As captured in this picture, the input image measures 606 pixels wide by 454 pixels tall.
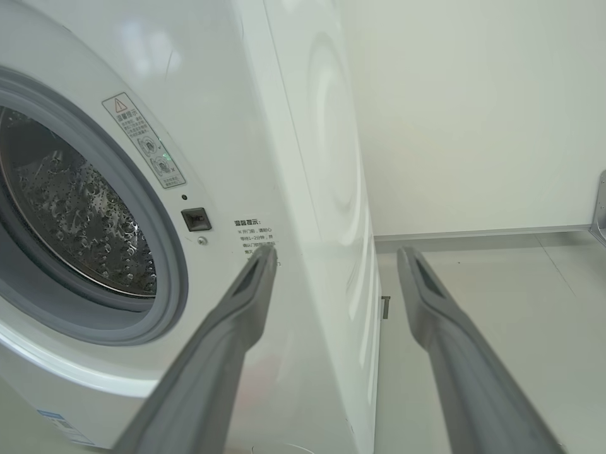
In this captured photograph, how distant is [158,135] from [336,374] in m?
0.27

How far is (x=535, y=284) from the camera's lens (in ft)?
2.38

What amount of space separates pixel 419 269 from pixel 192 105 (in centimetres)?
18.7

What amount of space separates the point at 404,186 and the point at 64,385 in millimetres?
815

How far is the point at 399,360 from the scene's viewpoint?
633 mm

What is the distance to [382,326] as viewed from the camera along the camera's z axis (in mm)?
726

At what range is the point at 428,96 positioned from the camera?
2.390 ft

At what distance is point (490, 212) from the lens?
809 mm

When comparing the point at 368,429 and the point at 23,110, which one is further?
the point at 368,429

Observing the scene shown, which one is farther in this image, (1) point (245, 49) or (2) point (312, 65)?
(2) point (312, 65)

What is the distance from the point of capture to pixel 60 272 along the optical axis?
47.5cm

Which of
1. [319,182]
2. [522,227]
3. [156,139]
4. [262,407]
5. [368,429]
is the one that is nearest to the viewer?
[156,139]

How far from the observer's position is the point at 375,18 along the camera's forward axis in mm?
689

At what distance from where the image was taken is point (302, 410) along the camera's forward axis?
1.164 feet

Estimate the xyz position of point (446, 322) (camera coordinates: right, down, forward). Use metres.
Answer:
(0.035, 0.024, 0.073)

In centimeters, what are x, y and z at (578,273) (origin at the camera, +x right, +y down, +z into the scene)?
(69.0, 11.6, 71.9)

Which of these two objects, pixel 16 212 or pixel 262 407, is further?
pixel 16 212

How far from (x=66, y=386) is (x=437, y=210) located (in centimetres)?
87.0

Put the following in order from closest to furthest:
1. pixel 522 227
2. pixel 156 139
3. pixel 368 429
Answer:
pixel 156 139
pixel 368 429
pixel 522 227

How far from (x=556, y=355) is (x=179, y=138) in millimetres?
727

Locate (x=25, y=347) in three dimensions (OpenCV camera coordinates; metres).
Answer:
(-0.405, 0.176, 0.448)

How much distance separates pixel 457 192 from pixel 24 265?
0.89 m

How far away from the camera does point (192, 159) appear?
0.23 meters
